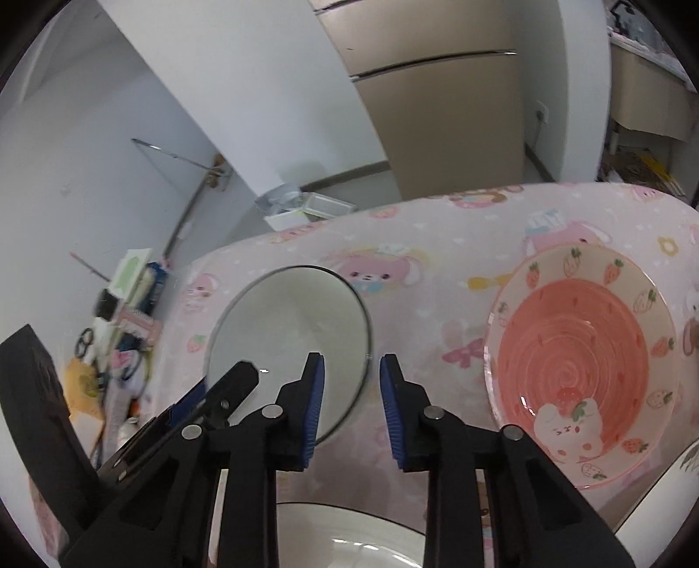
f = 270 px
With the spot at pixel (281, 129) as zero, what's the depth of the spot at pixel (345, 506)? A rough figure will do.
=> -43 inches.
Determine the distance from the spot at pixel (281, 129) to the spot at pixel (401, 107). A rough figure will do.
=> 33 inches.
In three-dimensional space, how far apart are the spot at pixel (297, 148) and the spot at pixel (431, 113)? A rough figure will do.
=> 36 inches.
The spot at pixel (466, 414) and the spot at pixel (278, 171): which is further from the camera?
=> The spot at pixel (278, 171).
